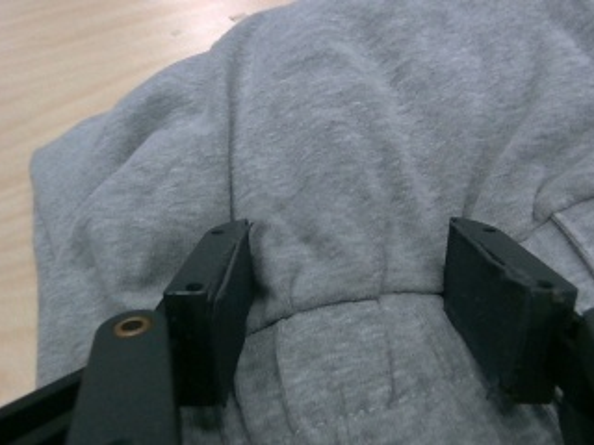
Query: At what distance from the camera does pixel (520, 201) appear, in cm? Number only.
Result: 9.7
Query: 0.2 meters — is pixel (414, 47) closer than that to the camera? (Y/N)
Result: Y
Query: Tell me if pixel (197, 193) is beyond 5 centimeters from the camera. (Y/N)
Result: Y
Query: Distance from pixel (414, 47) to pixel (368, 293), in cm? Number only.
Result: 7.9
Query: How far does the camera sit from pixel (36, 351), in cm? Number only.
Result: 12.6
